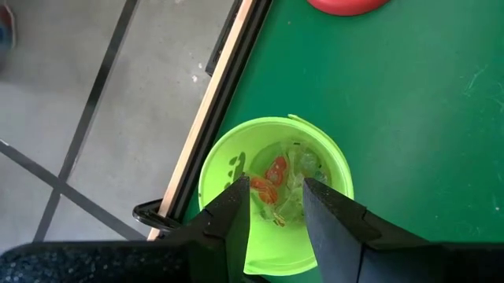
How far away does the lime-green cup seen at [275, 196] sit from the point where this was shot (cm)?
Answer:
33.0
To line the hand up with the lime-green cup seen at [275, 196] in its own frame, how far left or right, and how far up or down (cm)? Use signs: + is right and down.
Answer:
1.6, 12.0
